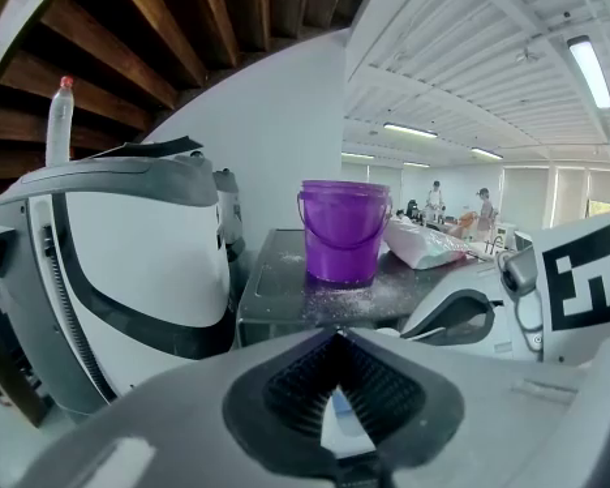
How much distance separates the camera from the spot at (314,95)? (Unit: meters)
1.35 m
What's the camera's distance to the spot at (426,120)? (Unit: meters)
2.83 m
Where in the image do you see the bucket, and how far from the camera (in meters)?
(343,231), 0.30 m
